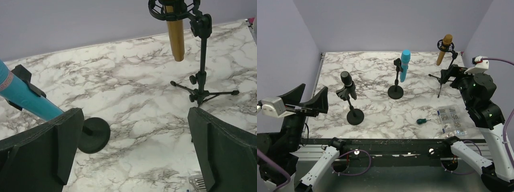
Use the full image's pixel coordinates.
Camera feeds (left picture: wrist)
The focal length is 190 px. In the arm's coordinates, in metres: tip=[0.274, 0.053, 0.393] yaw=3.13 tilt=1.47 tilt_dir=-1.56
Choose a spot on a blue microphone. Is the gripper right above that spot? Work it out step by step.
Blue microphone: at (17, 93)
Spot straight below the gripper: (174, 178)
Gap right in the picture ≈ -0.190 m
Gap up in the picture ≈ 0.075 m
Picture right, in the arm's axes = (cos(yaw), sin(yaw)) = (cos(3.13), sin(3.13)) = (-1.000, 0.012)
Picture up, in the arm's axes = (-sin(yaw), cos(yaw)) = (-0.012, -1.000)
Move = gap right × picture right + gap up × picture up = -0.190 × (-1.000, 0.012) + 0.075 × (-0.012, -1.000) = (0.189, -0.077) m
Goal = tip + move = (0.274, 0.053) + (0.189, -0.077) = (0.463, -0.024) m
Distance to move = √(0.189² + (-0.077)²) = 0.204 m
Lined up (within 0.02 m)? 0.204 ≥ 0.02, so no
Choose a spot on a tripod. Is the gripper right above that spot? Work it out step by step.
Tripod: at (202, 86)
Spot straight below the gripper: (174, 178)
Gap right in the picture ≈ 0.095 m
Gap up in the picture ≈ 0.182 m
Picture right, in the arm's axes = (cos(yaw), sin(yaw)) = (cos(3.13), sin(3.13)) = (-1.000, 0.012)
Picture up, in the arm's axes = (-sin(yaw), cos(yaw)) = (-0.012, -1.000)
Move = gap right × picture right + gap up × picture up = 0.095 × (-1.000, 0.012) + 0.182 × (-0.012, -1.000) = (-0.097, -0.181) m
Goal = tip + move = (0.274, 0.053) + (-0.097, -0.181) = (0.177, -0.128) m
Distance to move = √((-0.097)² + (-0.181)²) = 0.205 m
Lined up (within 0.02 m)? 0.205 ≥ 0.02, so no
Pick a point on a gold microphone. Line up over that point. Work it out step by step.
Gold microphone: at (177, 37)
Spot straight below the gripper: (174, 178)
Gap right in the picture ≈ 0.049 m
Gap up in the picture ≈ 0.246 m
Picture right, in the arm's axes = (cos(yaw), sin(yaw)) = (cos(3.13), sin(3.13)) = (-1.000, 0.012)
Picture up, in the arm's axes = (-sin(yaw), cos(yaw)) = (-0.012, -1.000)
Move = gap right × picture right + gap up × picture up = 0.049 × (-1.000, 0.012) + 0.246 × (-0.012, -1.000) = (-0.052, -0.245) m
Goal = tip + move = (0.274, 0.053) + (-0.052, -0.245) = (0.222, -0.192) m
Distance to move = √((-0.052)² + (-0.245)²) = 0.250 m
Lined up already (within 0.02 m)? 0.250 ≥ 0.02, so no
